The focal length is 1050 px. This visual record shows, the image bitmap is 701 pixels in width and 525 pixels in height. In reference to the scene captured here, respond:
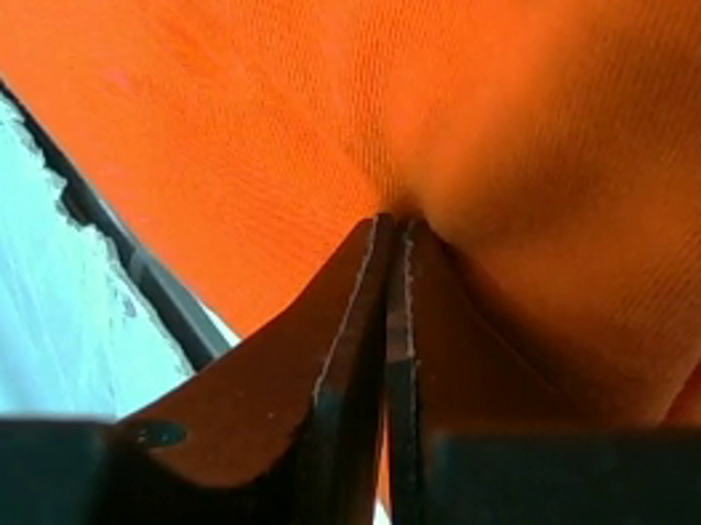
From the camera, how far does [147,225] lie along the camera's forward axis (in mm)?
207

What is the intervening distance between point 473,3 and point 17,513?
0.084 m

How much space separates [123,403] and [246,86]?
167 millimetres

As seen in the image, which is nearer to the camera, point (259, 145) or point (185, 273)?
point (259, 145)

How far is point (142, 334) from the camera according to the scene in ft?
0.842

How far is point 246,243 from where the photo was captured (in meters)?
0.176

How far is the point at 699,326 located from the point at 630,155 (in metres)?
0.018

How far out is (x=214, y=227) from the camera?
0.183 m

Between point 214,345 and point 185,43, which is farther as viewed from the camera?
point 214,345

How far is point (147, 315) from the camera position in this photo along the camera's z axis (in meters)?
0.248

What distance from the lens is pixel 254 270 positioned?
7.00 inches

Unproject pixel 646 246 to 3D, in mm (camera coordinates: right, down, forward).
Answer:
(28, -2, 98)

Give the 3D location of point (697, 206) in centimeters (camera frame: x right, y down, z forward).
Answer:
(3.1, -0.5, 9.1)

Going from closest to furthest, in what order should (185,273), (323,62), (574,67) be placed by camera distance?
(574,67) → (323,62) → (185,273)

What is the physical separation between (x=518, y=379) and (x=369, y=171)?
0.054 metres

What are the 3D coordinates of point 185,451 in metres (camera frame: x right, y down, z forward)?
(-0.011, 0.012, 0.072)

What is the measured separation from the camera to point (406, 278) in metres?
0.121

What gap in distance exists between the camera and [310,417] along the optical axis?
3.24 inches

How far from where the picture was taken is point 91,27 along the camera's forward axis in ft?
0.618

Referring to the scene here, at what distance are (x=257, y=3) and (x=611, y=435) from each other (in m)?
0.114

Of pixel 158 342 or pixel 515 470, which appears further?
pixel 158 342

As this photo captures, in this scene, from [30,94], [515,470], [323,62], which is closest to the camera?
[515,470]

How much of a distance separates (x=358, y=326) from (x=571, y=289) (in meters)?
0.024
